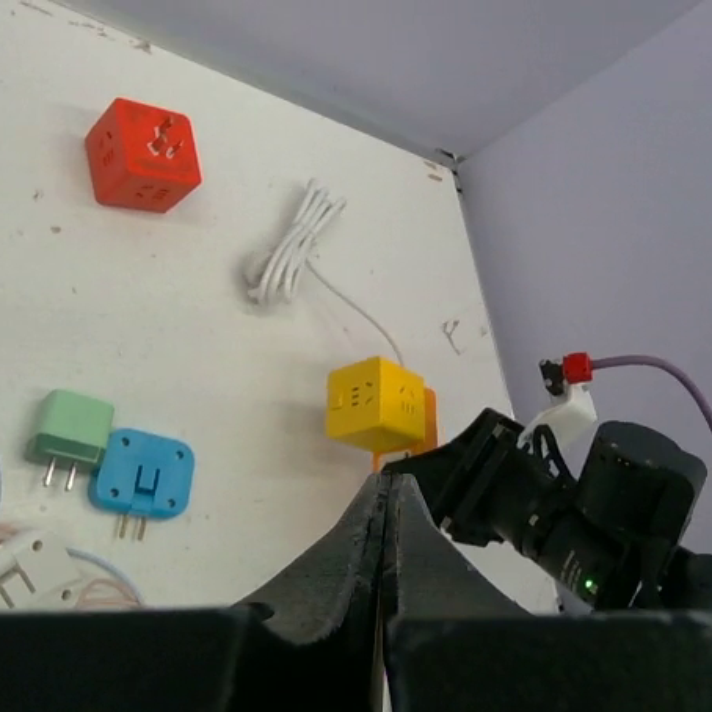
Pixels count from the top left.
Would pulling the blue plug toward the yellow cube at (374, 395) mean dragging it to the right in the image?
Yes
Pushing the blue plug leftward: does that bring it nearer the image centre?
No
